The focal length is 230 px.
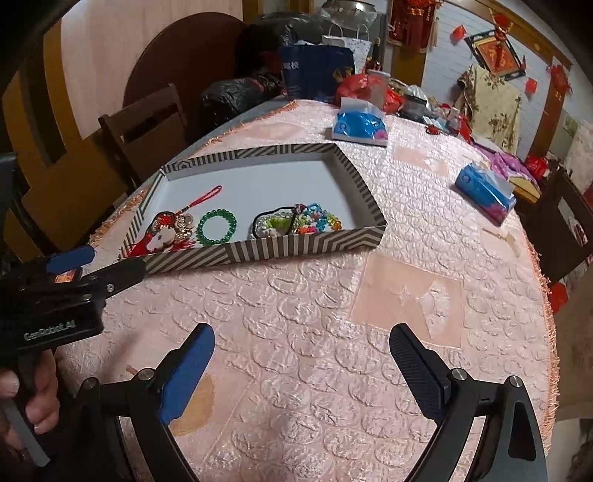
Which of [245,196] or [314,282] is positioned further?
[245,196]

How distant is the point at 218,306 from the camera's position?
225 millimetres

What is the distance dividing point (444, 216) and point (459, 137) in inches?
26.85

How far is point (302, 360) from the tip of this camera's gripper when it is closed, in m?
0.08

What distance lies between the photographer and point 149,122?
2.003 ft

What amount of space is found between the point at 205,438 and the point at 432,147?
0.77 meters

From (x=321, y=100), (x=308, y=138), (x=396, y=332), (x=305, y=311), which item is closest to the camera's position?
(x=396, y=332)

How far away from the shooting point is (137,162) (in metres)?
0.59

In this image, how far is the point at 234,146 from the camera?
455 millimetres

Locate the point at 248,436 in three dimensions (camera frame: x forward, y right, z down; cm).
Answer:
(14.9, -4.2, 14.6)

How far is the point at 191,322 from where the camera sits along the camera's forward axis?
8.37 inches

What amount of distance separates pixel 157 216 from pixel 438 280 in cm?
39.8

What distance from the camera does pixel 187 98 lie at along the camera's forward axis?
723 millimetres

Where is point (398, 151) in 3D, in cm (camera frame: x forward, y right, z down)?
(45.8, 23.7, -26.5)

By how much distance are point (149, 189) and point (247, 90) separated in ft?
2.58

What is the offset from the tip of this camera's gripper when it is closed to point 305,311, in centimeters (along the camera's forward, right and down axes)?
(9.4, 0.6, 1.2)

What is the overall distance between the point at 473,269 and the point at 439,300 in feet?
0.31

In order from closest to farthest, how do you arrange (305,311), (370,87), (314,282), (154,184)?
(305,311)
(314,282)
(154,184)
(370,87)

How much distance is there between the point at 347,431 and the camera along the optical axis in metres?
0.15

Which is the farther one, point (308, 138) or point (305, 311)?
point (308, 138)

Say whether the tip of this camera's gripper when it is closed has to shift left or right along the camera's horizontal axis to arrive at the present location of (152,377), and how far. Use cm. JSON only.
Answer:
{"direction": "left", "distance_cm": 5.4}

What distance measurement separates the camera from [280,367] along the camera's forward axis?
0.19 m

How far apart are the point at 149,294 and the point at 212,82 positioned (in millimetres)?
1221

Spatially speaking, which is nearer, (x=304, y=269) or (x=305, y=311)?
(x=305, y=311)

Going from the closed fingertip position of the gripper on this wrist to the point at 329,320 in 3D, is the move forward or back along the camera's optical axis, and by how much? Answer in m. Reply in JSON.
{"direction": "forward", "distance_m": 0.087}

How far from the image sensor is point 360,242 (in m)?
0.26

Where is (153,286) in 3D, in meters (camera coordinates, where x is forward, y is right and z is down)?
(0.236, -0.176, 0.028)
